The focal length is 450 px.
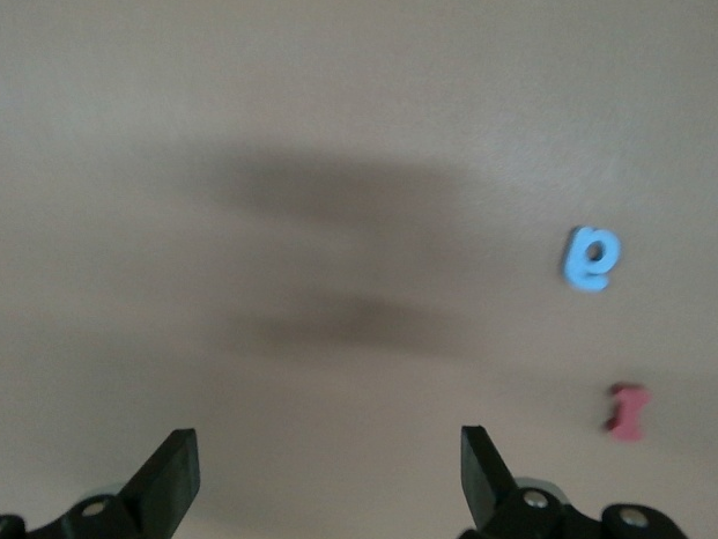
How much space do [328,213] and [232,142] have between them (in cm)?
7.2

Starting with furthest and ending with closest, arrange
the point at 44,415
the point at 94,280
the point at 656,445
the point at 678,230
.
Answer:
1. the point at 44,415
2. the point at 94,280
3. the point at 656,445
4. the point at 678,230

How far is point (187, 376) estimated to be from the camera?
12.06 inches

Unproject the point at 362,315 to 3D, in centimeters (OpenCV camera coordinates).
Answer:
(0.2, 2.8, 27.9)

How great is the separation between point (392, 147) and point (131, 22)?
0.565 ft

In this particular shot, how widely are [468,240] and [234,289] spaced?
0.15m

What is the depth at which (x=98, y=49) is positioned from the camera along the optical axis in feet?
0.88

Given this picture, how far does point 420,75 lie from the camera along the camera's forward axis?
0.24 metres

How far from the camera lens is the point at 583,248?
0.806 ft

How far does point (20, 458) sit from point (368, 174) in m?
0.35

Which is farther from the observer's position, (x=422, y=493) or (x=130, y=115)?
(x=422, y=493)

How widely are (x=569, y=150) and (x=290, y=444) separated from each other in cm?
25.3

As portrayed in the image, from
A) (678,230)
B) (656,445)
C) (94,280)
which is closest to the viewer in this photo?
(678,230)

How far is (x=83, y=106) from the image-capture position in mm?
279

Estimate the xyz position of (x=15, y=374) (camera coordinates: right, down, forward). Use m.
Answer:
(-0.255, 0.078, 0.330)

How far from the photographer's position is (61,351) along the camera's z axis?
31.9 centimetres

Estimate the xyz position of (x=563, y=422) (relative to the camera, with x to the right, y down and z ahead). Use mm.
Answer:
(126, 94, 272)

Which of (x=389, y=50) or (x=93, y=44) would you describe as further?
(x=93, y=44)

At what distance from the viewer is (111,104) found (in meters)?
0.28

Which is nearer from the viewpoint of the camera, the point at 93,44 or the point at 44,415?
the point at 93,44

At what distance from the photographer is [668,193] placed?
0.24 metres

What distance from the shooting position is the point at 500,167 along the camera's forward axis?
248mm

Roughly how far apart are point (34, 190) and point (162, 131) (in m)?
0.10
